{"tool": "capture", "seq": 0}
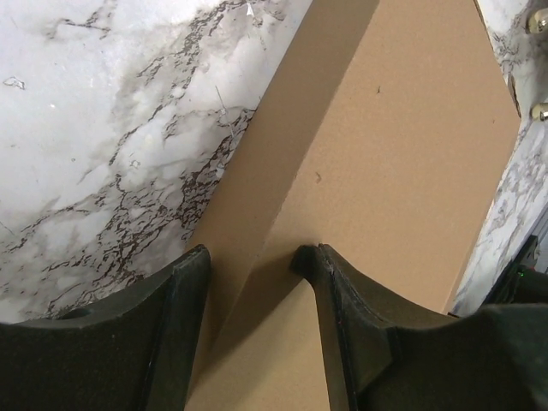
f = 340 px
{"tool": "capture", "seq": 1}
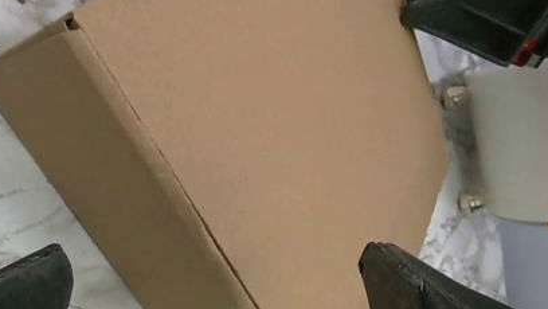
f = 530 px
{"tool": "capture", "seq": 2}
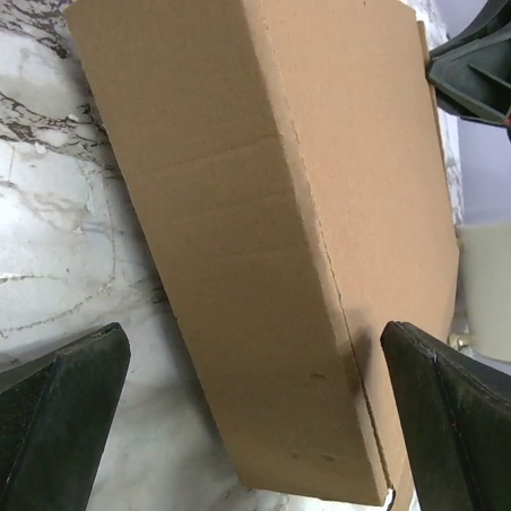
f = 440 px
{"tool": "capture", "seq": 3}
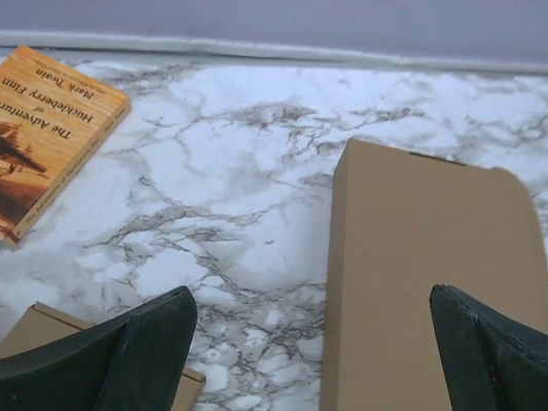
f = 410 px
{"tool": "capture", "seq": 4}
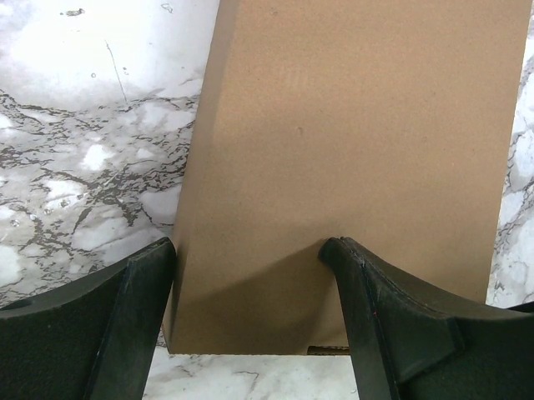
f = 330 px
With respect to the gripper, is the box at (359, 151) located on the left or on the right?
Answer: right
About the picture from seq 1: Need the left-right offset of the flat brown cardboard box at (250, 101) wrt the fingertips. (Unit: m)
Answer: 0.011 m to the right
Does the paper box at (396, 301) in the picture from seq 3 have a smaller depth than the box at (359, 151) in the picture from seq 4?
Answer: no
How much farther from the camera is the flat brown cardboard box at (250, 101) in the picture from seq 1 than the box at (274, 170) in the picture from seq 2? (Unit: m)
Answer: 0.095 m
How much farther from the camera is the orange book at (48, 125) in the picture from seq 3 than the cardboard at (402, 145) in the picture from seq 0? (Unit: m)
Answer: 0.182 m
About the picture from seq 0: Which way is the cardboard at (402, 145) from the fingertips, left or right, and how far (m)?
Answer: 0.074 m to the right
